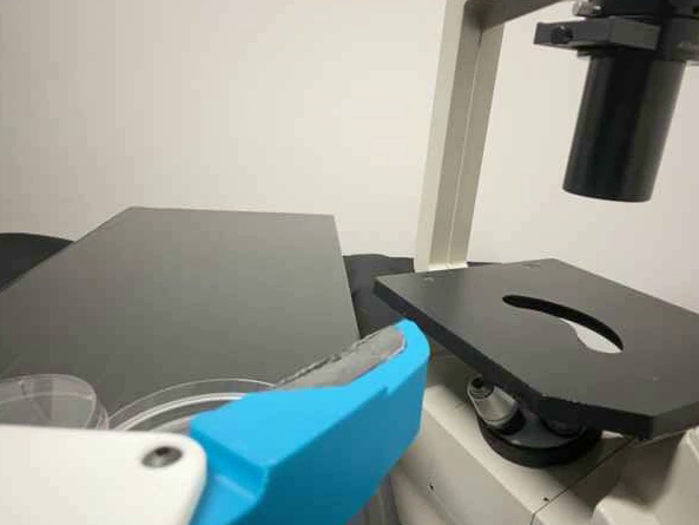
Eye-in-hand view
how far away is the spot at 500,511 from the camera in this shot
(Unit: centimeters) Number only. 30.3
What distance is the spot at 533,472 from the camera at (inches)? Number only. 11.9
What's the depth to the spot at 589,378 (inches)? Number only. 9.6
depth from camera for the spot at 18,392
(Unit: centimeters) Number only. 22.4
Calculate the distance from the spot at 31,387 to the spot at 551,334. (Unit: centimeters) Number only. 25.9
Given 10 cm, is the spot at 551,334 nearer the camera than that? No.
